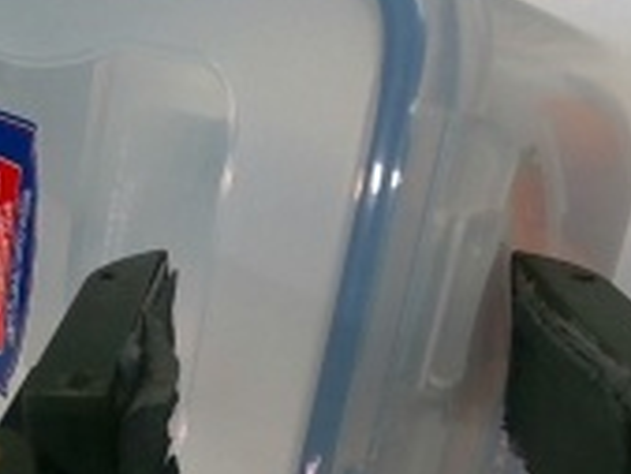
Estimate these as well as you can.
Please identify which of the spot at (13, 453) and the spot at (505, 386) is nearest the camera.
Pretty sure it's the spot at (13, 453).
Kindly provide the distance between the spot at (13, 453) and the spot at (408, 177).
Around 4.6 centimeters.
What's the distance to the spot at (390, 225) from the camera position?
I'd say 8.4 centimeters.
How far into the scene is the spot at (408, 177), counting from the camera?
8.3 centimeters from the camera.
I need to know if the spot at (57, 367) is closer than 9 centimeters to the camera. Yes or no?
Yes.
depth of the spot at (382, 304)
That's 8.5 centimeters.
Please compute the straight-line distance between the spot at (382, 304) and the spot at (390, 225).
The distance is about 0.8 centimeters.
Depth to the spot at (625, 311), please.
Roughly 8.5 centimeters.
